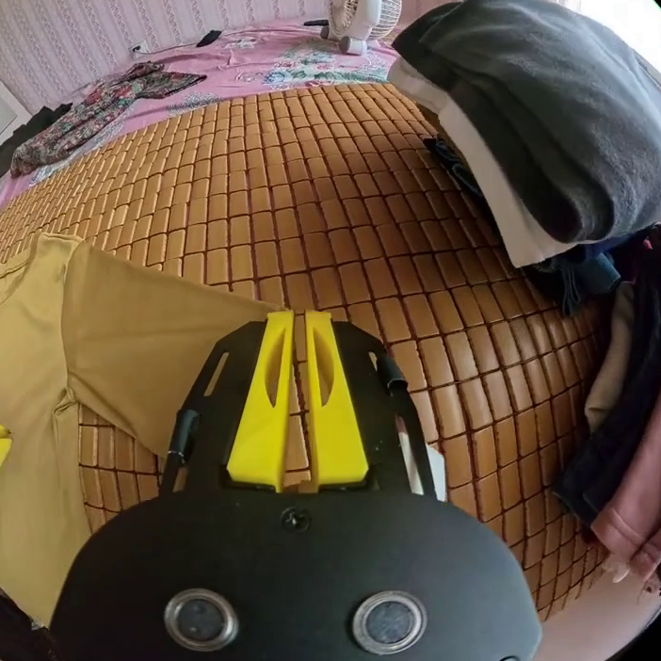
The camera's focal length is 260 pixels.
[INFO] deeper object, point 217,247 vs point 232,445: Point 217,247.
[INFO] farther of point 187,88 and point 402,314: Point 187,88.
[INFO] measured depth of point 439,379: 0.186 m.
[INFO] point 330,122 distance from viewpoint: 0.287 m.
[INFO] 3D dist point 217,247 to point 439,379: 0.217 m.
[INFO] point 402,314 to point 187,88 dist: 0.627 m.
